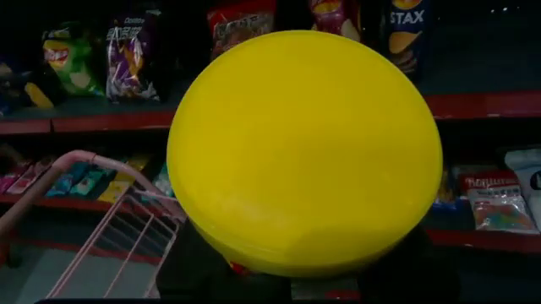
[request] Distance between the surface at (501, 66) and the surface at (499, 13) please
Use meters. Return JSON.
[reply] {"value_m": 0.211}
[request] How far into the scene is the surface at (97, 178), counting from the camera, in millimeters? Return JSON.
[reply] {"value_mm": 1139}
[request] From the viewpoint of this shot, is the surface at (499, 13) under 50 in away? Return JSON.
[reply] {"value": true}
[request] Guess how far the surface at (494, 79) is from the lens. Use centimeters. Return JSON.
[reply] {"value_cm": 46.2}
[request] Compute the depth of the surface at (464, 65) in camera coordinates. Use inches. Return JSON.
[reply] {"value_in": 20.0}
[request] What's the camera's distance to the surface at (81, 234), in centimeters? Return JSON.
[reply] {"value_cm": 159.8}
